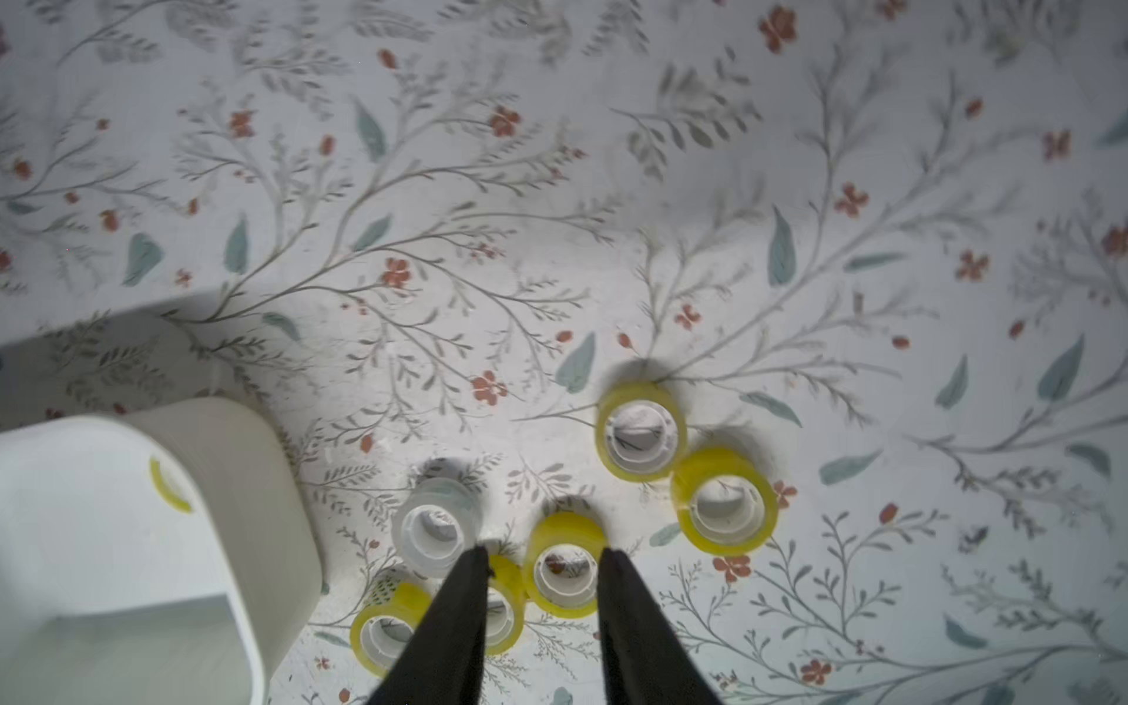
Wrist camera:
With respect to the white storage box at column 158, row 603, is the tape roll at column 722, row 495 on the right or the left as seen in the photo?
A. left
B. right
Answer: B. right
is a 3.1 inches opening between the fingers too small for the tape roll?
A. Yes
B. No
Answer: B. No
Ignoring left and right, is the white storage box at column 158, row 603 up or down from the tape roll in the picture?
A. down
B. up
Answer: A. down
